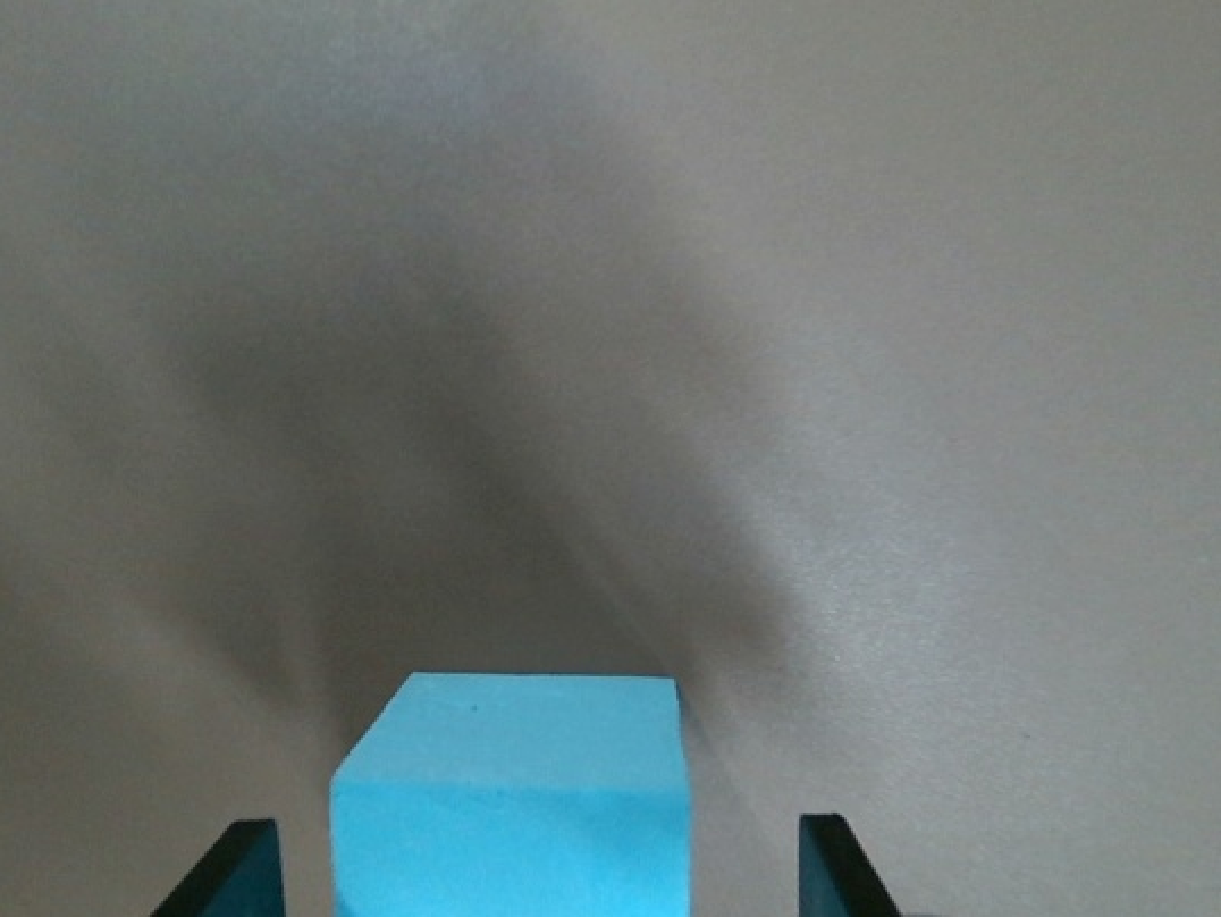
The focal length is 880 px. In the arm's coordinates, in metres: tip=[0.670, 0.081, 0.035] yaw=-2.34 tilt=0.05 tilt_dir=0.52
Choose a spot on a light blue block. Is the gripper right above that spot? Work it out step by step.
Light blue block: pixel (509, 856)
Where the gripper would land: (541, 827)
Gap right in the image ≈ -0.003 m
Gap up in the image ≈ 0.005 m, ignoring height (the point only appears below the landing spot because of the viewpoint)
Image right, in the arm's axes = (cos(yaw), sin(yaw)) = (cos(-2.34), sin(-2.34)) = (-0.696, -0.718)
Image up, in the arm's axes = (-sin(yaw), cos(yaw)) = (0.718, -0.696)
Move = gap right × image right + gap up × image up = -0.003 × (-0.696, -0.718) + 0.005 × (0.718, -0.696) = (0.006, -0.001) m
Target = tip + move = (0.670, 0.081) + (0.006, -0.001) = (0.676, 0.080) m
Length of the move = √(0.006² + (-0.001)²) = 0.006 m
Lined up (within 0.02 m)? 0.006 < 0.02, so yes
